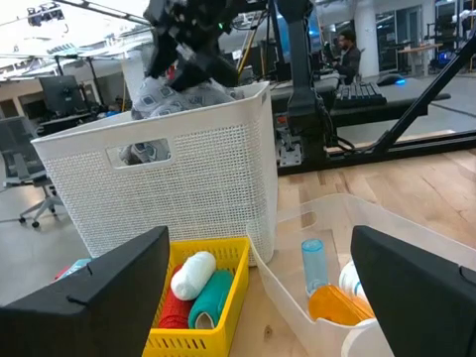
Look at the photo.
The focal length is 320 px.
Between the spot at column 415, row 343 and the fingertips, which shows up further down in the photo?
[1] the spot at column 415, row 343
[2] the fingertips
1
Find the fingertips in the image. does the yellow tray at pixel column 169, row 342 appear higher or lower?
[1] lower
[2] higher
1
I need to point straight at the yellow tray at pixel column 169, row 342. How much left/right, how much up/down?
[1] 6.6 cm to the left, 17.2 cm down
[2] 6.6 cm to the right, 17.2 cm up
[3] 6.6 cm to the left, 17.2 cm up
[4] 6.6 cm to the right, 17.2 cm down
1
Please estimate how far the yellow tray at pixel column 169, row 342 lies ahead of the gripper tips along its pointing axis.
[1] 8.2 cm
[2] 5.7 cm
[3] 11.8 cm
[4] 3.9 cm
3
